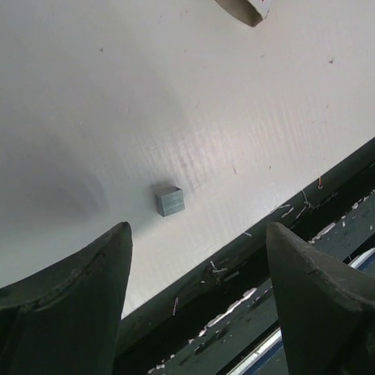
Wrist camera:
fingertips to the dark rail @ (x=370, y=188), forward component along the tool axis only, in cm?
8.8
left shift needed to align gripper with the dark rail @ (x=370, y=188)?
no
